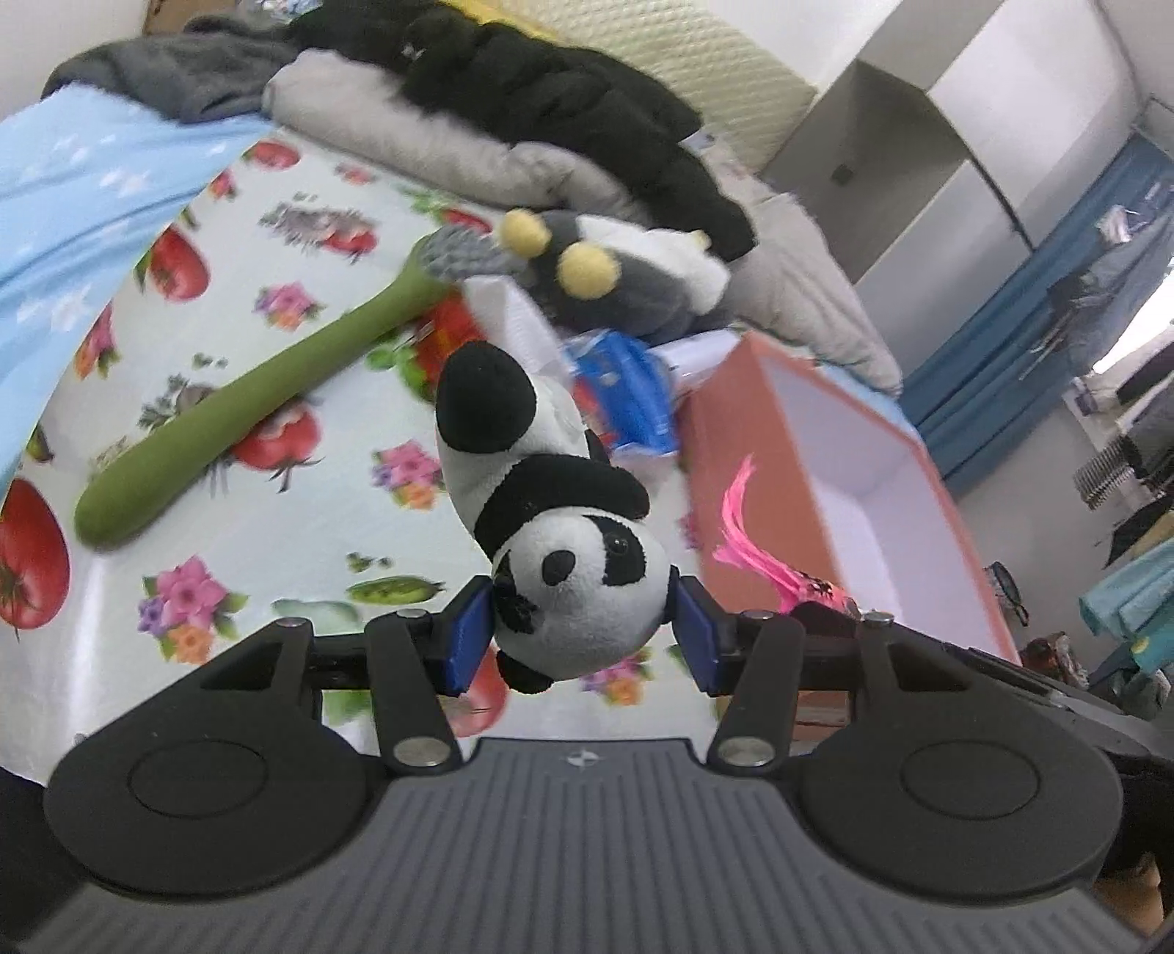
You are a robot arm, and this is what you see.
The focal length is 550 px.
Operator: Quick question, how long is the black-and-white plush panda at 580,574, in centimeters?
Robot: 9
